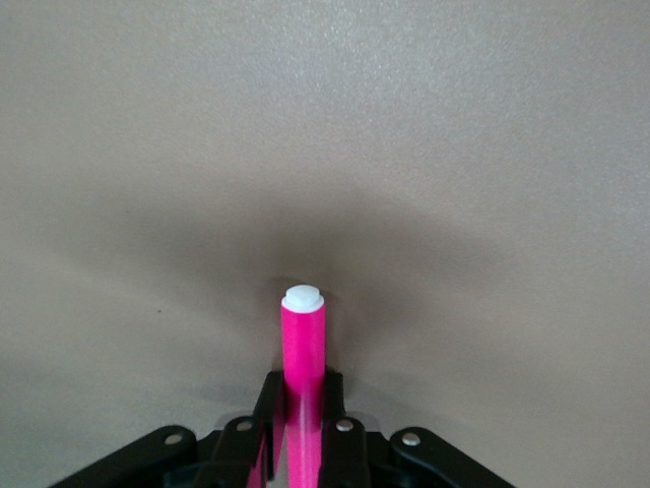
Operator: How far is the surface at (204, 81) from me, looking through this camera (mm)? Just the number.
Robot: 124
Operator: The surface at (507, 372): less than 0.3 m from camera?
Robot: Yes
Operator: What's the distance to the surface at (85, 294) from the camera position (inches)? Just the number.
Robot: 5.7
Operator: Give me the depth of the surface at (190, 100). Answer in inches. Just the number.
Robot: 4.9
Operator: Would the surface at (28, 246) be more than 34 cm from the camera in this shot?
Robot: No
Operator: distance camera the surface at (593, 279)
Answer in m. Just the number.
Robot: 0.144
